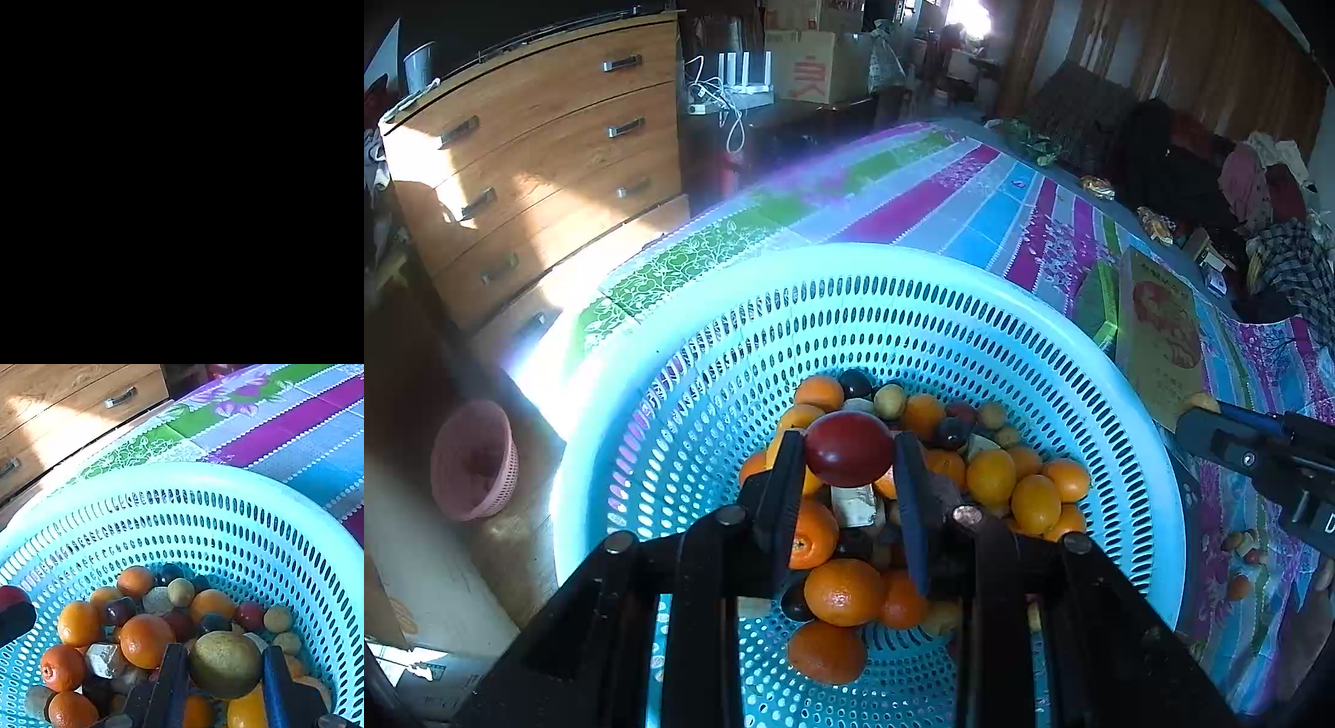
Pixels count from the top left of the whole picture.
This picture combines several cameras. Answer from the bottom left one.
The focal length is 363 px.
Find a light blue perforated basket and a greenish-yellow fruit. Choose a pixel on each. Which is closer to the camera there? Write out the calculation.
Light blue perforated basket: pixel (201, 489), depth ≈ 29.2 cm
Greenish-yellow fruit: pixel (226, 664), depth ≈ 11.0 cm
Depths: 11.0 < 29.2
Closer: greenish-yellow fruit
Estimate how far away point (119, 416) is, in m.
1.04
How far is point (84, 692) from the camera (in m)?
0.25
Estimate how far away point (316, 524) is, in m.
0.24
